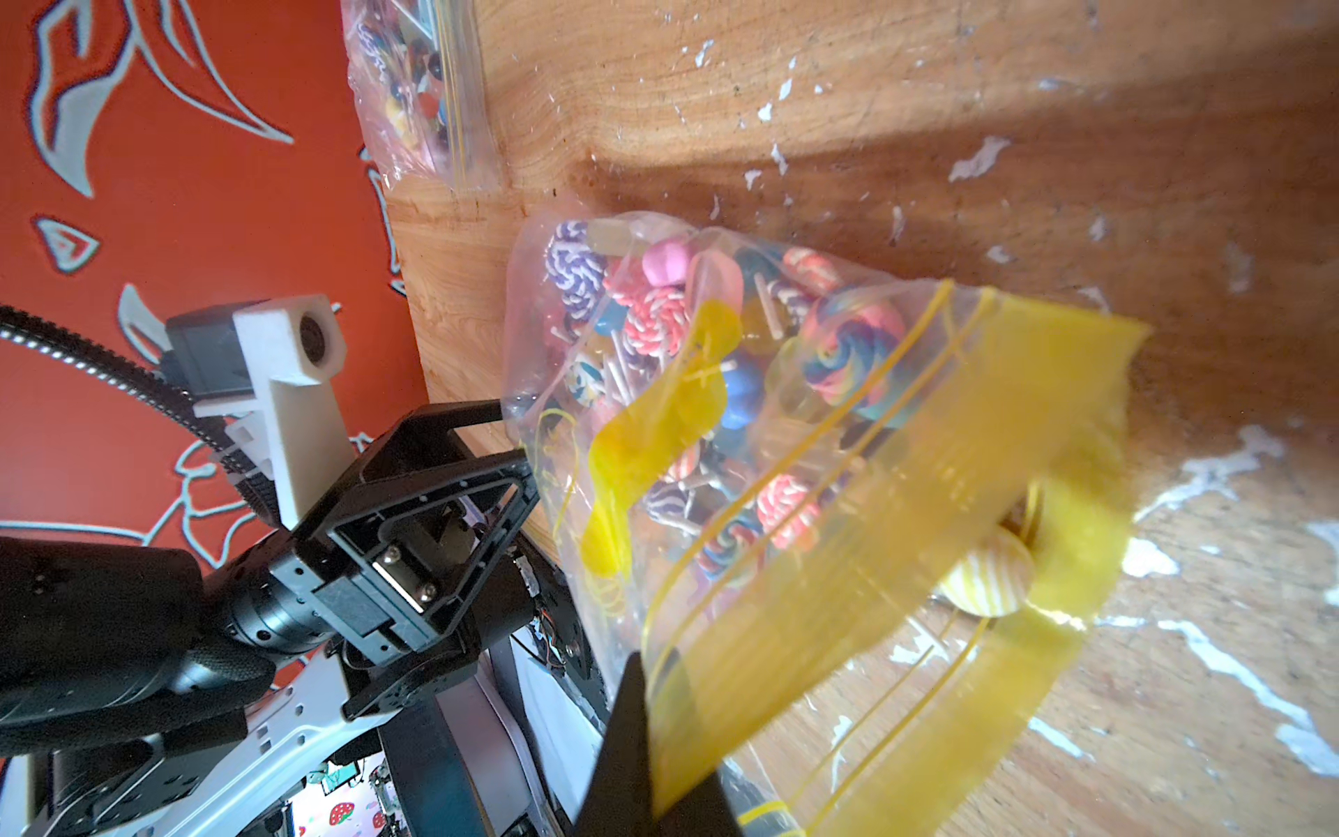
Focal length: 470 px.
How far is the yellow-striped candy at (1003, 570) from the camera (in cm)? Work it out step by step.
Physical size ≈ 1.9 cm
Opposite edges: (964, 610), (1026, 548)
Size in pixels = sqrt((1026 - 964)^2 + (610 - 548)^2) = 88 px
Distance = focal length * physical size / size in pixels = 470 * 1.9 / 88 = 10.1 cm
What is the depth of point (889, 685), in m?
0.16
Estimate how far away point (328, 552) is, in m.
0.20
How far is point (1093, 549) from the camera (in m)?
0.10
